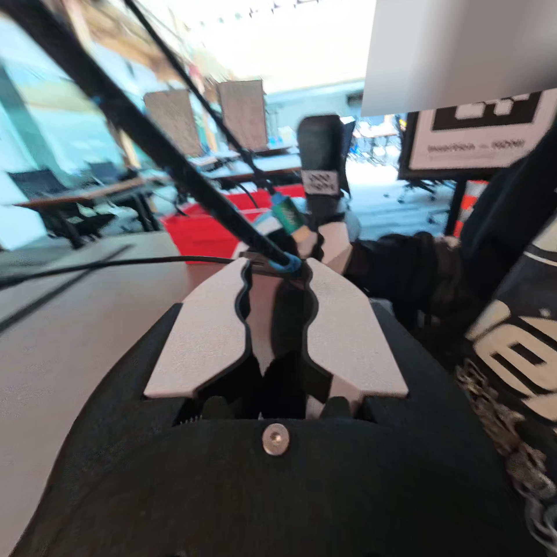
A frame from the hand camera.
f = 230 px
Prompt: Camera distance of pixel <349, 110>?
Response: 4.91 metres

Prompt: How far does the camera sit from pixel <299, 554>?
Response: 0.04 metres

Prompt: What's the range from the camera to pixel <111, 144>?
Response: 4.74 metres

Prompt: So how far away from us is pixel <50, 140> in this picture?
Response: 4.11 metres

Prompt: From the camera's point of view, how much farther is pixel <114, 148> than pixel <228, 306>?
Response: 4.65 metres

